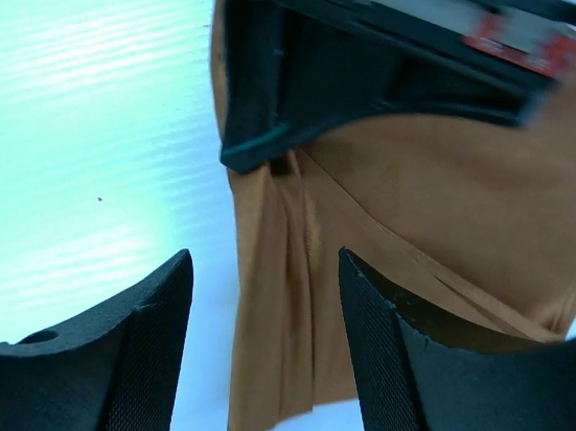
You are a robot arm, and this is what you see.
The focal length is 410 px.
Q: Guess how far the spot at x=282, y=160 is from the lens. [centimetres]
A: 19.6
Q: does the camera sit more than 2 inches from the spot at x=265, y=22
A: Yes
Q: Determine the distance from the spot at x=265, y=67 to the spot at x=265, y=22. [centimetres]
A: 1.5
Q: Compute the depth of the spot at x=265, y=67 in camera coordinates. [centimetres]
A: 14.1
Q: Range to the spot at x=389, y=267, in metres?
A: 0.218
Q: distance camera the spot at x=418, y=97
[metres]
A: 0.110
